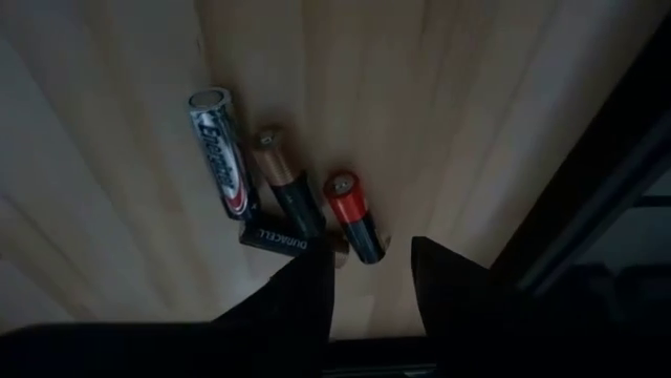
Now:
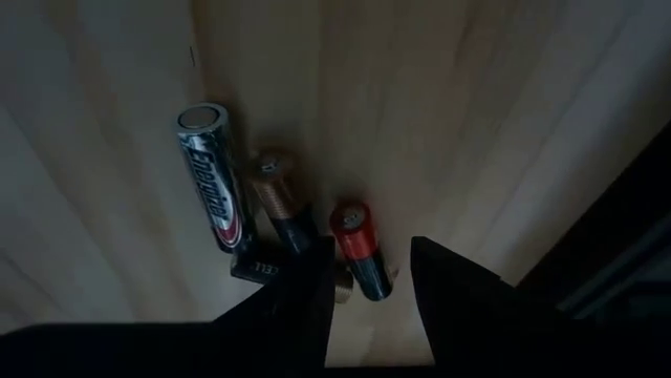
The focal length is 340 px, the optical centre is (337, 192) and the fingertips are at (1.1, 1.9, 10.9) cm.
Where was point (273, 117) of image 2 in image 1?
[268, 97]
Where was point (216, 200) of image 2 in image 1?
[223, 170]
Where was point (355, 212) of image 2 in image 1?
[345, 180]
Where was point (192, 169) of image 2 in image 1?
[202, 143]
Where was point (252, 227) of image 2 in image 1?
[255, 196]
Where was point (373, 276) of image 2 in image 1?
[365, 239]
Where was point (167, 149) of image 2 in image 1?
[180, 129]
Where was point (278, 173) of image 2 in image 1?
[274, 145]
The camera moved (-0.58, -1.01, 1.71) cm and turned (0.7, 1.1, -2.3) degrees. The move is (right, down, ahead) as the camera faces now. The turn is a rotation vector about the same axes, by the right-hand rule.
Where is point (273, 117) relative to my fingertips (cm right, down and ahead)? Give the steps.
Same point in image 1: (268, 97)
Lens distortion: small
Without the rotation = (268, 97) rotated by (-0.7, -1.1, 2.3) degrees = (265, 98)
Parallax in y = 98 - 117 = -19 px
Pixels from centre = 98 - 192 = -94 px
Depth = (focal length × move down - pixels from centre × move ahead) / parallax = (340 × (-1.01) - (-94) × 1.71) / (-19) = (-343.4 - (-160.74)) / (-19) = -182.66 / (-19) = 9.6 cm
Right of the camera = (x - centre x) × depth / focal length = (273 - 337) × 9.6 / 340 = -1.8 cm
Down from the camera = (y - centre y) × depth / focal length = (117 - 192) × 9.6 / 340 = -2.1 cm
Offset = (right, down, depth) - fingertips = (-1.8, -2.1, 9.6) - (1.1, 1.9, 10.9) = (-2.9, -4.0, -1.3) cm
Would closing now pinch that exact spot? no
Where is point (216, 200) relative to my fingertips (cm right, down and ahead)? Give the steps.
Same point in image 1: (223, 170)
Lens distortion: small
Without the rotation = (223, 170) rotated by (-0.7, -1.1, 2.3) degrees = (217, 169)
Parallax in y = 169 - 200 = -31 px
Pixels from centre = 169 - 192 = -23 px
Depth = (focal length × move down - pixels from centre × move ahead) / parallax = (340 × (-1.01) - (-23) × 1.71) / (-31) = (-343.4 - (-39.33)) / (-31) = -304.07 / (-31) = 9.8 cm
Right of the camera = (x - centre x) × depth / focal length = (216 - 337) × 9.8 / 340 = -3.5 cm
Down from the camera = (y - centre y) × depth / focal length = (200 - 192) × 9.8 / 340 = 0.2 cm
Offset = (right, down, depth) - fingertips = (-3.5, 0.2, 9.8) - (1.1, 1.9, 10.9) = (-4.6, -1.7, -1.1) cm
Would closing now pinch that exact spot? no
